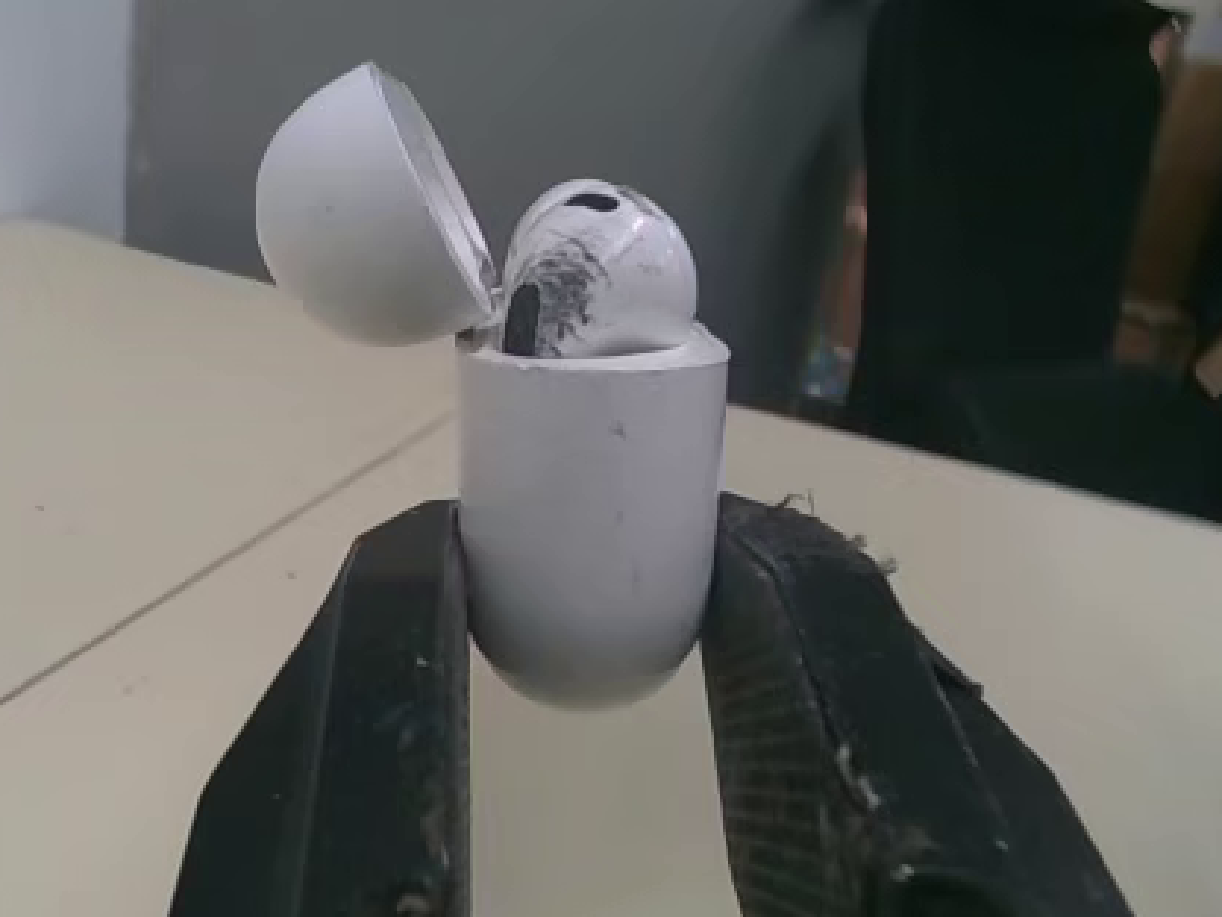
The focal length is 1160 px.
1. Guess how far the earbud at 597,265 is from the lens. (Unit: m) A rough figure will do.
The earbud at 597,265 sits about 0.08 meters away.
